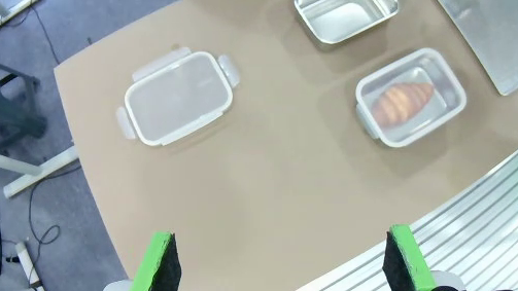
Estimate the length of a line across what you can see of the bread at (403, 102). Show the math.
Physical size ≈ 6.6 cm
Opposite edges: (389, 88), (415, 114)
Size in the image = sqrt((415 - 389)^2 + (114 - 88)^2) = 37 px
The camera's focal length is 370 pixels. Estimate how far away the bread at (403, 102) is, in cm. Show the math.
Depth = focal length * physical size / size in the image = 370 * 6.6 / 37 = 66.0 cm
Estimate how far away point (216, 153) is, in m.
0.646
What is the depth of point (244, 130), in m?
0.657
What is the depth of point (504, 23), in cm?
73.3
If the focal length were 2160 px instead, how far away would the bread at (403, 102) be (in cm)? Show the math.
Depth = focal length * physical size / size in the image = 2160 * 6.6 / 37 = 385.3 cm
